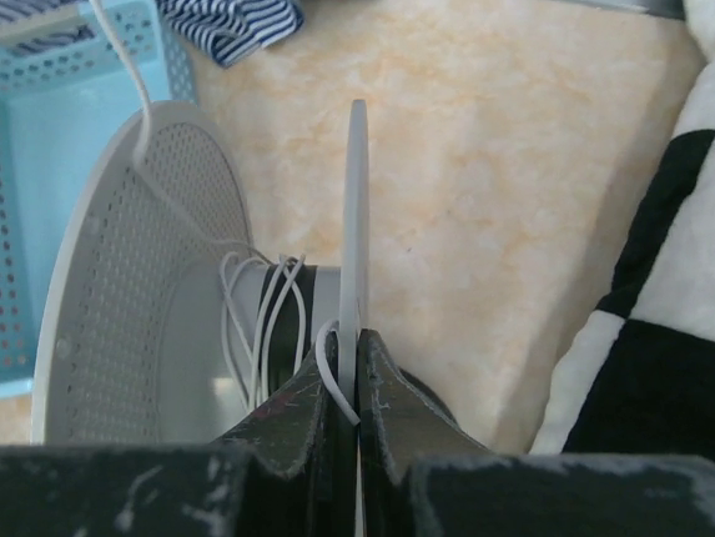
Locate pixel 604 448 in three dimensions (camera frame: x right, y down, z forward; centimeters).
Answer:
(14.6, 10.6, 31.5)

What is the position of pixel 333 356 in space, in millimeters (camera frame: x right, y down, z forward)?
(-5, 19, 119)

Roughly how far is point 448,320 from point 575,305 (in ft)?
0.344

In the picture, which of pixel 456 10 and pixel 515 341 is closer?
pixel 515 341

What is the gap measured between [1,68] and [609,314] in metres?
0.546

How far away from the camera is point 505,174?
1.504 ft

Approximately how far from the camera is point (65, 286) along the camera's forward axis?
0.393 ft

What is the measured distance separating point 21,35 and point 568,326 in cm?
51.1

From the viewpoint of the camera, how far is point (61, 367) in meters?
0.118

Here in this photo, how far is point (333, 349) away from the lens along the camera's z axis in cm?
12.4

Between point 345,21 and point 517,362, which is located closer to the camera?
point 517,362

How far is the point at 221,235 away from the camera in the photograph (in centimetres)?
20.3

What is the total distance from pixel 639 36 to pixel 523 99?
11.2cm

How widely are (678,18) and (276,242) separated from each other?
0.399 metres

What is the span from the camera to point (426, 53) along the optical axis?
0.478 m

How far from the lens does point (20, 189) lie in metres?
0.517

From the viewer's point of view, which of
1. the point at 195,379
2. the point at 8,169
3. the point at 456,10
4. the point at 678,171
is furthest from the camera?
the point at 8,169

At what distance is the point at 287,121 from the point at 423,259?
17.6 centimetres

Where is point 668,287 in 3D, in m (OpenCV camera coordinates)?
(0.195, 0.012, 0.334)

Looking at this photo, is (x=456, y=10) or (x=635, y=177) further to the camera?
(x=456, y=10)

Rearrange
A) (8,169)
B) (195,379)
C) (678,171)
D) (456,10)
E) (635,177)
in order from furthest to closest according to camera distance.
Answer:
(8,169), (456,10), (635,177), (678,171), (195,379)

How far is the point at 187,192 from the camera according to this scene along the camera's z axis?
0.179 meters

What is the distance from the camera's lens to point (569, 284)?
443 millimetres
